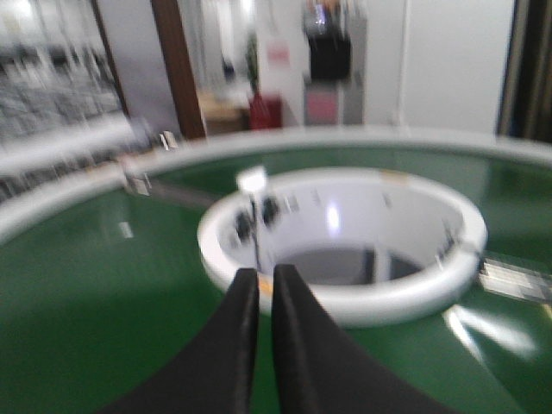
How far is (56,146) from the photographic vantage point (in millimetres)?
1725

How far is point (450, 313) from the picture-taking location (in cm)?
69.1

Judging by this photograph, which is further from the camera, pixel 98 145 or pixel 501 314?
pixel 98 145

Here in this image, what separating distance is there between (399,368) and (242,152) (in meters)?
1.190

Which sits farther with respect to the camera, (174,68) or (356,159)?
(174,68)

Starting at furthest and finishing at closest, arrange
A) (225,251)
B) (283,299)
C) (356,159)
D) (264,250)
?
(356,159), (264,250), (225,251), (283,299)

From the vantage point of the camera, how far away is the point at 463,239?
2.746 feet

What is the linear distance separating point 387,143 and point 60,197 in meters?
1.163

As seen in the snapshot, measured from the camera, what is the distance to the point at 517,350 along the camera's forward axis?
610 mm

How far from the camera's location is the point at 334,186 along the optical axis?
1.221m

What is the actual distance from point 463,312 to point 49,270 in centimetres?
79.4

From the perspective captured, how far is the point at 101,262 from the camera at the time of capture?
0.912 metres

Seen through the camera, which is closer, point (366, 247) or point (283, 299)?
point (283, 299)

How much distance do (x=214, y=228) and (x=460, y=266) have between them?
1.616 ft

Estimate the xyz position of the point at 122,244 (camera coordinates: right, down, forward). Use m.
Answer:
(-0.329, 0.129, 0.983)

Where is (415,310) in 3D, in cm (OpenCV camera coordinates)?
(23.9, 19.6, 68.4)

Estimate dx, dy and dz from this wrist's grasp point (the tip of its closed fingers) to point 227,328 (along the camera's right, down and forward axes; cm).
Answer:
(-0.8, -0.3, -3.7)

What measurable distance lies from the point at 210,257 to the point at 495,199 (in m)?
0.766

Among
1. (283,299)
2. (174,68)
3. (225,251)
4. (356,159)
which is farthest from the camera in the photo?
(174,68)

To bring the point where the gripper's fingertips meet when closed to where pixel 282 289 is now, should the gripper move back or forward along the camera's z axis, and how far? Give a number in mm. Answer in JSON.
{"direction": "back", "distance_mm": 19}

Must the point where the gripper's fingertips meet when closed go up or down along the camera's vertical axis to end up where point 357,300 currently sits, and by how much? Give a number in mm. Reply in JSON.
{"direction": "down", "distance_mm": 147}

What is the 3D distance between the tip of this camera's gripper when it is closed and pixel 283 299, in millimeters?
25

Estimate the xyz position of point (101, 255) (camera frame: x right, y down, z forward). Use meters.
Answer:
(-0.358, 0.147, 0.937)

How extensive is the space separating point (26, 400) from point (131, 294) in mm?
246

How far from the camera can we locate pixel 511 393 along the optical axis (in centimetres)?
54.3

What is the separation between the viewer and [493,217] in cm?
101.2

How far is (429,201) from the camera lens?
1.070 m
